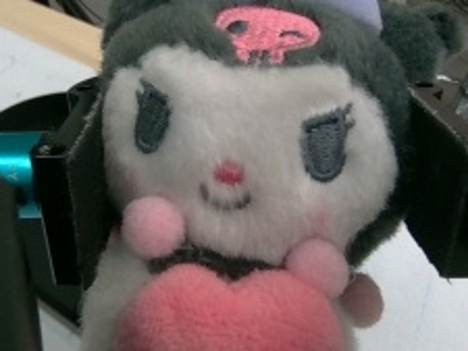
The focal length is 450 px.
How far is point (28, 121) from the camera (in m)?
0.374
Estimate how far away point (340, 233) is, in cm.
8.0
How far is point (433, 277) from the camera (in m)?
0.308
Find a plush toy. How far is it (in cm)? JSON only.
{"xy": [261, 61], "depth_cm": 8.1}
